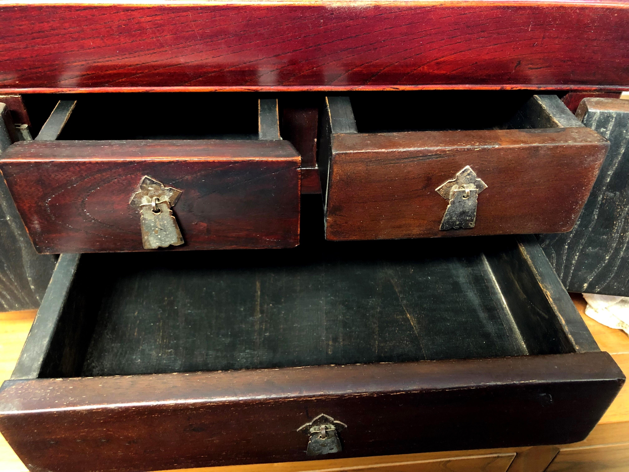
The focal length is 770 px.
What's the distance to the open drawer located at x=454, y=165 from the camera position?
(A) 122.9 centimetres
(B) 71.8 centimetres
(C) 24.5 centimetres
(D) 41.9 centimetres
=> (B)
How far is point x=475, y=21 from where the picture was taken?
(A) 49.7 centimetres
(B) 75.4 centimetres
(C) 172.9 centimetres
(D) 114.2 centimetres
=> (B)
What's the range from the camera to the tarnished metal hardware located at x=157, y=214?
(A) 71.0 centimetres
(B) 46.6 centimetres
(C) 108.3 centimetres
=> (A)
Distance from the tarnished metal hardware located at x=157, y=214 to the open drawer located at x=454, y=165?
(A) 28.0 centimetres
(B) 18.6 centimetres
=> (A)
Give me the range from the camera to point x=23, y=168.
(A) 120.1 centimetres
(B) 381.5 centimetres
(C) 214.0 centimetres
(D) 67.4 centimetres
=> (D)
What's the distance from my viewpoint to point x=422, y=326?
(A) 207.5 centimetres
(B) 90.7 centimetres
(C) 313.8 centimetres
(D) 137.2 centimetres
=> (B)
